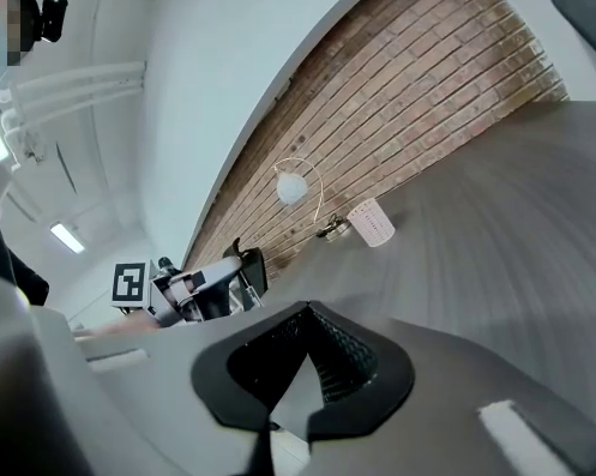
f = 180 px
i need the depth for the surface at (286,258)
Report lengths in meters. 1.350 meters
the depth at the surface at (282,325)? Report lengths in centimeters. 8.8 centimeters
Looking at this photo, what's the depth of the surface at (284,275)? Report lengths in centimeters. 79.2 centimeters
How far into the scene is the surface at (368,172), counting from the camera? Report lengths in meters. 0.707 meters
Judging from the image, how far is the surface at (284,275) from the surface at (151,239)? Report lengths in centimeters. 416.8 centimeters
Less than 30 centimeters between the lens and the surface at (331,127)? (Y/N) N
